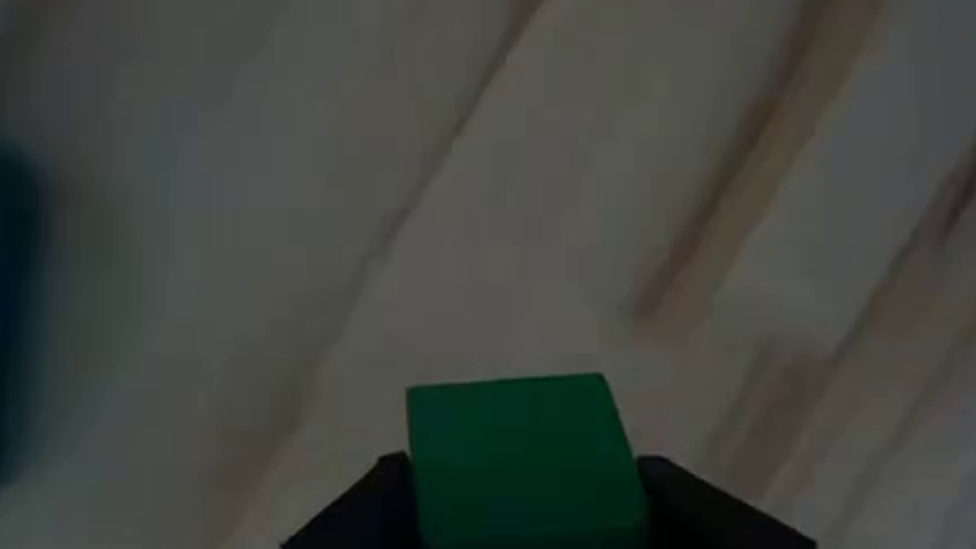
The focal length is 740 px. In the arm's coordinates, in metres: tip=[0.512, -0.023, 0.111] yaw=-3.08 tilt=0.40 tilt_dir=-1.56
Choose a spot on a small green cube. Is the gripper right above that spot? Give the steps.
Small green cube: at (516, 507)
Where the gripper would land: (528, 491)
Gap right in the picture ≈ -0.003 m
Gap up in the picture ≈ -0.001 m
Picture right, in the arm's axes = (cos(yaw), sin(yaw)) = (cos(-3.08), sin(-3.08)) = (-0.998, -0.062)
Picture up, in the arm's axes = (-sin(yaw), cos(yaw)) = (0.062, -0.998)
Move = gap right × picture right + gap up × picture up = -0.003 × (-0.998, -0.062) + (-0.001) × (0.062, -0.998) = (0.003, 0.001) m
New position = tip + move = (0.512, -0.023) + (0.003, 0.001) = (0.515, -0.022) m
Length of the move = √(0.003² + 0.001²) = 0.003 m
Lined up (within 0.02 m)? 0.003 < 0.02, so yes
